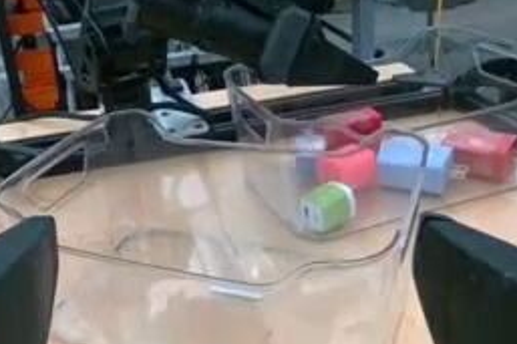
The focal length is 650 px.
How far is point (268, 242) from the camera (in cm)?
51.5
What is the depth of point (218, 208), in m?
0.576
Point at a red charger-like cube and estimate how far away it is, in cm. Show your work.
Pixel: (481, 147)
Edge pixels: (454, 149), (513, 159)
Size in pixels = √((513 - 454)² + (159 - 149)²) = 60 px
Real size ≈ 4.9 cm
Distance = focal length · real size / size in pixels = 650 · 4.9 / 60 = 53.1 cm
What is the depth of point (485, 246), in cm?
8.8
